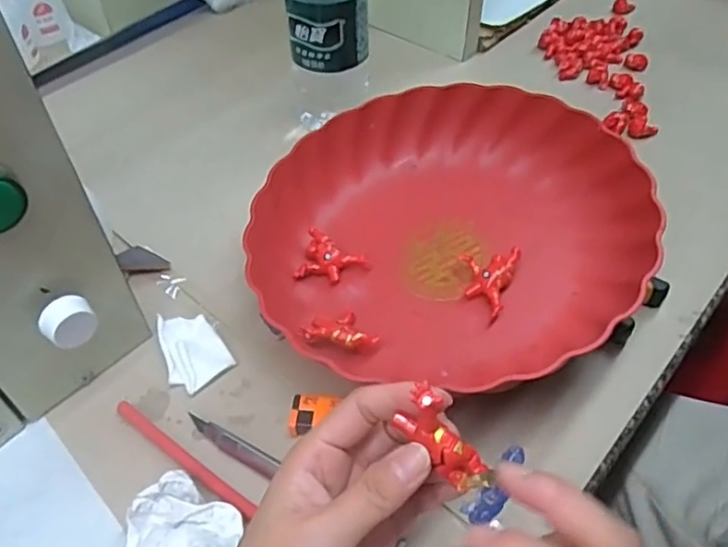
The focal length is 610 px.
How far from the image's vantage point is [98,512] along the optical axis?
0.313 meters

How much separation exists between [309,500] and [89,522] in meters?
0.138

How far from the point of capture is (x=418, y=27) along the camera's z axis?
0.599m

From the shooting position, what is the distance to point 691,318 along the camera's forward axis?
389mm

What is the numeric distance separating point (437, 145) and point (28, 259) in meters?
0.293

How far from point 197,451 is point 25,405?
0.101 m

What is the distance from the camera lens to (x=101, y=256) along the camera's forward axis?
0.331 m

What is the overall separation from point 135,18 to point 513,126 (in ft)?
1.406

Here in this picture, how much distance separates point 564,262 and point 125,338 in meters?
0.276

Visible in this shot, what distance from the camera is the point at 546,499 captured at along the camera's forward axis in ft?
0.657

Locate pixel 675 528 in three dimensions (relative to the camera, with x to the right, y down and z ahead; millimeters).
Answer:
(232, 189, 456)

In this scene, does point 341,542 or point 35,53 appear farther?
point 35,53

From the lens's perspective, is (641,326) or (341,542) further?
(641,326)

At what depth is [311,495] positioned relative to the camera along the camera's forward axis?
24.7 cm

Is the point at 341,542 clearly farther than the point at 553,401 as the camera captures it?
No

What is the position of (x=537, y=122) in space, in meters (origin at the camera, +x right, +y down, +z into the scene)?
(0.123, -0.107, 0.434)

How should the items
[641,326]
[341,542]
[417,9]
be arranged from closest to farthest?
[341,542], [641,326], [417,9]

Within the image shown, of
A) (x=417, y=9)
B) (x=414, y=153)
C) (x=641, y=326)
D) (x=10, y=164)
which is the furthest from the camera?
(x=417, y=9)

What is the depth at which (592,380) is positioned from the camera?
36.3 centimetres

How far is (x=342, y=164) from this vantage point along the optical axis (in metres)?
0.456

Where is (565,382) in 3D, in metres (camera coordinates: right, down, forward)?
(0.119, 0.065, 0.363)

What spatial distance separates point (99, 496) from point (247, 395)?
0.304 ft

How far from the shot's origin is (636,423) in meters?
0.346
